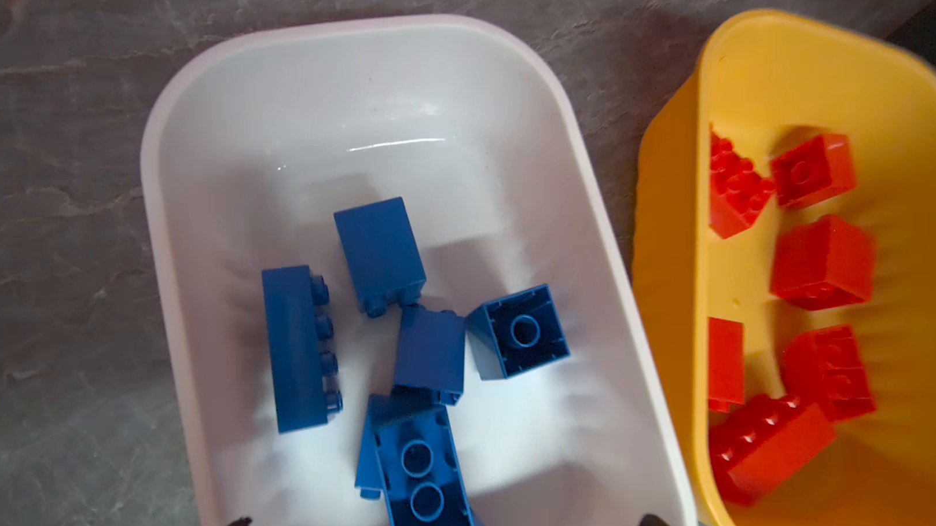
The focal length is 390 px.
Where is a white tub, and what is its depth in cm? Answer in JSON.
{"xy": [307, 122], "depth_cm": 18.4}
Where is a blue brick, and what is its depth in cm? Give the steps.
Position in the image: (295, 291)
Edges: (269, 351), (323, 345)
Size in pixels = √((323 - 269)² + (351 - 345)²) = 54 px
Actual size ≈ 2.1 cm
Depth = focal length × actual size / size in pixels = 390 × 2.1 / 54 = 15.2 cm
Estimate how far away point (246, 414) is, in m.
0.156
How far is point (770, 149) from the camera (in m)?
0.257
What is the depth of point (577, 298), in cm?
17.8
